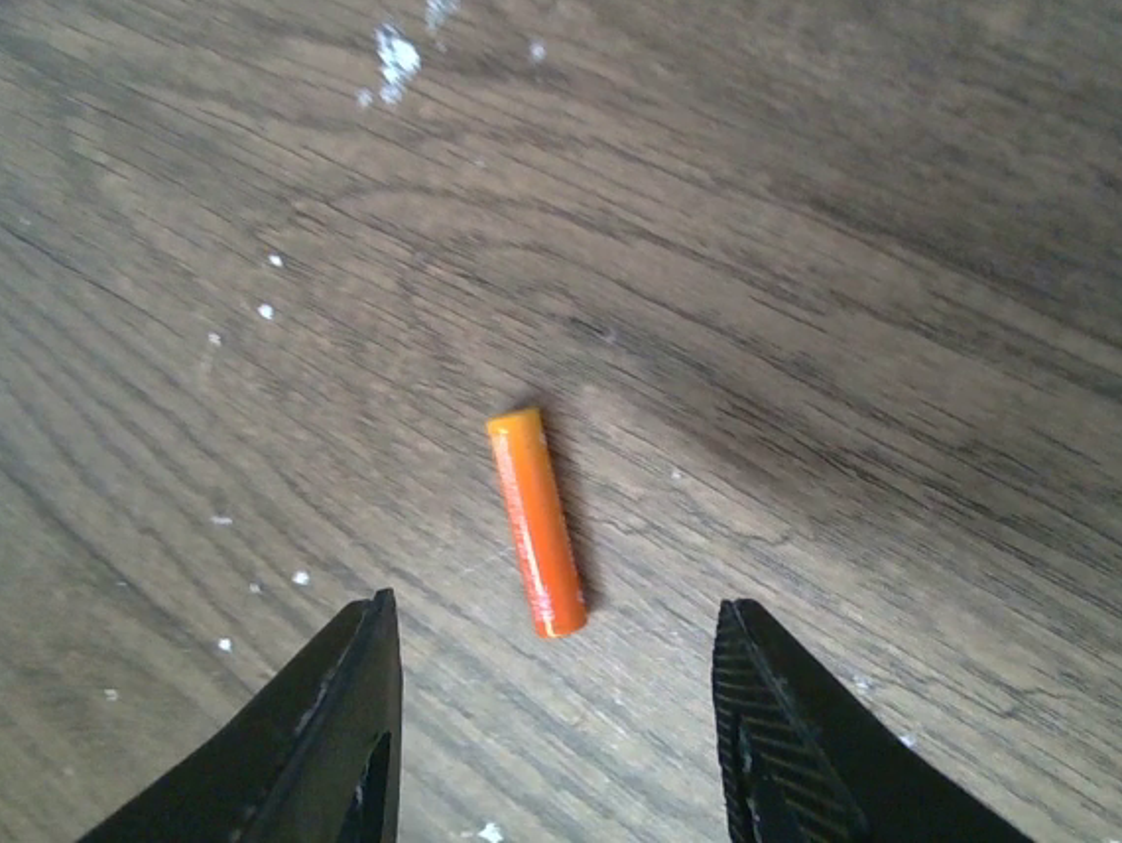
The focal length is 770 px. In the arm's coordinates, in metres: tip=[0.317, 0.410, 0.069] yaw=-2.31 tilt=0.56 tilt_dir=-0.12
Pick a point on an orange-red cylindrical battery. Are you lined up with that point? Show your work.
Orange-red cylindrical battery: pixel (546, 558)
Where the gripper would land: (682, 555)
Error right in the picture ≈ -0.024 m
Error up in the picture ≈ 0.000 m
Picture right, in the arm's axes = (cos(yaw), sin(yaw)) = (cos(-2.31), sin(-2.31)) = (-0.674, -0.739)
Picture up, in the arm's axes = (-sin(yaw), cos(yaw)) = (0.739, -0.674)
Move = error right × picture right + error up × picture up = -0.024 × (-0.674, -0.739) + 0.000 × (0.739, -0.674) = (0.016, 0.018) m
New position = tip + move = (0.317, 0.410) + (0.016, 0.018) = (0.333, 0.428) m
Length of the move = √(0.016² + 0.018²) = 0.024 m
Lined up (within 0.02 m)? 0.024 ≥ 0.02, so no
